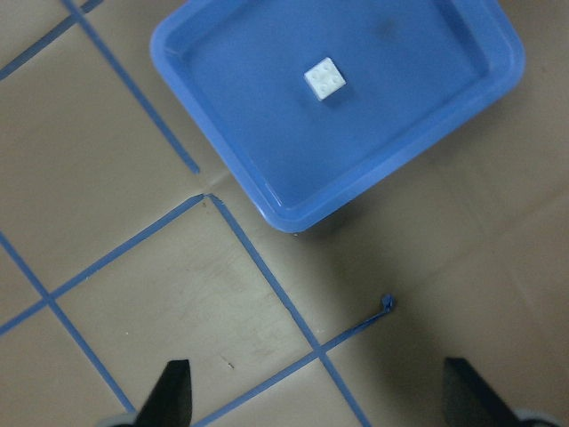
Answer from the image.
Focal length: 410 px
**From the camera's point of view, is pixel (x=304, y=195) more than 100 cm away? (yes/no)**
no

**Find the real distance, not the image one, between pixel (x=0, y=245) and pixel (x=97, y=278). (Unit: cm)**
roughly 12.4 cm

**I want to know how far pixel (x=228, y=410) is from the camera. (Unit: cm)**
roughly 52.3 cm

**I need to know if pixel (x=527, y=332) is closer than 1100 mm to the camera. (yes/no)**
yes

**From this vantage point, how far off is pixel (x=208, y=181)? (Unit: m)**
roughly 0.488 m

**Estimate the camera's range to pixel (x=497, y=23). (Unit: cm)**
roughly 43.7 cm

